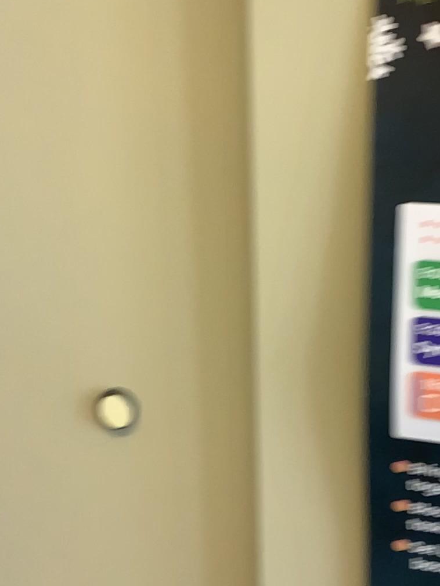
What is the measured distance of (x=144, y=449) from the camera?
0.58m

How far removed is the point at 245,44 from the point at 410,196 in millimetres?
116

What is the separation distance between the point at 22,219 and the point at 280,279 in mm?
167

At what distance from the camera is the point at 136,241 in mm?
534

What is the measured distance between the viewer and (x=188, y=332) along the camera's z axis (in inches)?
20.7

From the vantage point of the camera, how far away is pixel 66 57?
520mm

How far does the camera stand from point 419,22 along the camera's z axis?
0.42 meters

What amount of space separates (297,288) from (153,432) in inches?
5.5

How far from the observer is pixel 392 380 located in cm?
47

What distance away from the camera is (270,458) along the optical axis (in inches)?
20.4

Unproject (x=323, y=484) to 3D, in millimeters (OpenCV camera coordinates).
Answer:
(56, 104, 506)

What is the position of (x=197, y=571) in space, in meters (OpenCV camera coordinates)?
(-0.01, 0.17, 0.58)

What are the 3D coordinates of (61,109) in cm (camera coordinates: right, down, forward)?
(-9, -10, 53)

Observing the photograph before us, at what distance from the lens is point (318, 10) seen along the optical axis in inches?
17.5

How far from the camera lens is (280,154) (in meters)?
0.48
